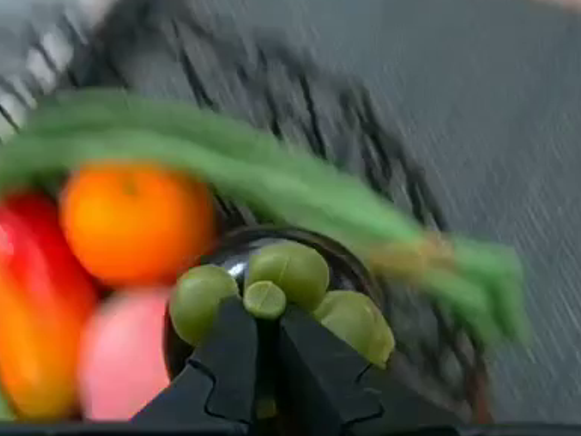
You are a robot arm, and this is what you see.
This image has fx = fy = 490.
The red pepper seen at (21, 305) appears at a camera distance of 22.4 centimetres.
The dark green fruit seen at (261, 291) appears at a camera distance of 10.2 centimetres.
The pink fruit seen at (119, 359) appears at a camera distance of 20.7 centimetres.
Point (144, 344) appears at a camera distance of 20.9 centimetres.
